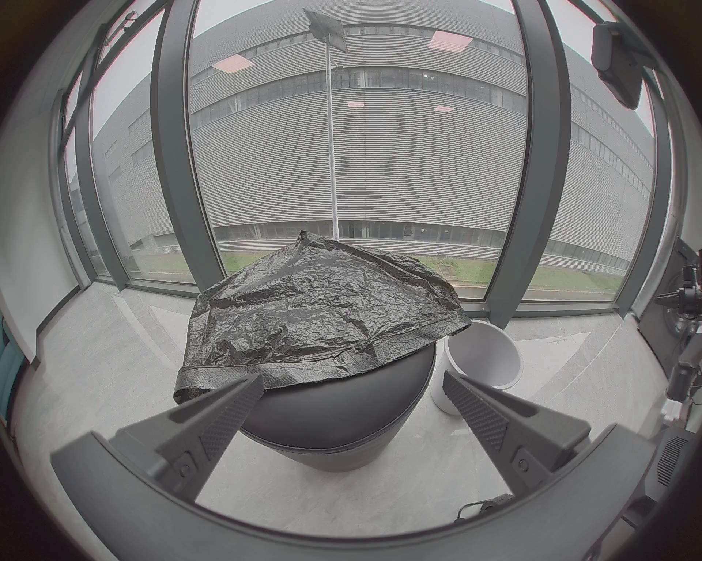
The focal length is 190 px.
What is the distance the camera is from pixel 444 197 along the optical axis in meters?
0.64

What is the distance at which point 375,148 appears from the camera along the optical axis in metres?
0.58

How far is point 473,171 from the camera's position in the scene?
567 millimetres

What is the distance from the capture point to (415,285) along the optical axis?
10.77 inches

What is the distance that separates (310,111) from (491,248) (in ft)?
3.00

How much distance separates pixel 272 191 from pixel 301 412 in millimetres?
786

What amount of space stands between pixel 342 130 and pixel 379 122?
12.9cm

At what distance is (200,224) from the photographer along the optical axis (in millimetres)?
746

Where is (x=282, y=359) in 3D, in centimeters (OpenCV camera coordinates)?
(-7.2, 8.1, 18.2)

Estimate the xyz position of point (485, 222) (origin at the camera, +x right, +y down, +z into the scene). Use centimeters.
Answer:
(55.3, -24.2, 66.5)

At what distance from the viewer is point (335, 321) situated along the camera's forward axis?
23.0 centimetres

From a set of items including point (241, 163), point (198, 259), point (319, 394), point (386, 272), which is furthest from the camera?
point (198, 259)

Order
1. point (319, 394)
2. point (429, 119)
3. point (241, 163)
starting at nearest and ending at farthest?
point (319, 394) → point (429, 119) → point (241, 163)

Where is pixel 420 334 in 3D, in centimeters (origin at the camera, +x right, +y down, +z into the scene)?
(8.0, 6.2, 20.7)

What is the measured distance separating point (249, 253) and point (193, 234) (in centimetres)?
29.4

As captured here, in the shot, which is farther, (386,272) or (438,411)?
(438,411)

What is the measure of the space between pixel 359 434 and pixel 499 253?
925mm

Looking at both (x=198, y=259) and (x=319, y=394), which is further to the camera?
(x=198, y=259)

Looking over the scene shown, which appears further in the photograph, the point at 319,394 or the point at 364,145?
the point at 364,145

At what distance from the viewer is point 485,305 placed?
32.50 inches

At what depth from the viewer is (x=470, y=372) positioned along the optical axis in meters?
0.56

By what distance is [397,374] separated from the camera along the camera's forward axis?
0.570 ft

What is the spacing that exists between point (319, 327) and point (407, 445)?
49.5 centimetres
